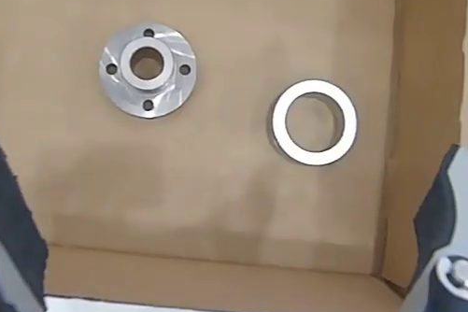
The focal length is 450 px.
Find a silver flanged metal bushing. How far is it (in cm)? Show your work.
Pixel: (148, 63)
Edges: (102, 87), (195, 54)
Apparent size = √((195 - 102)² + (87 - 54)²) = 99 px
True size ≈ 5.7 cm
Distance from the camera = focal length × true size / apparent size = 450 × 5.7 / 99 = 25.9 cm
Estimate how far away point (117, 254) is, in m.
0.253
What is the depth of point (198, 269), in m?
0.247
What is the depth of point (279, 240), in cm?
26.5
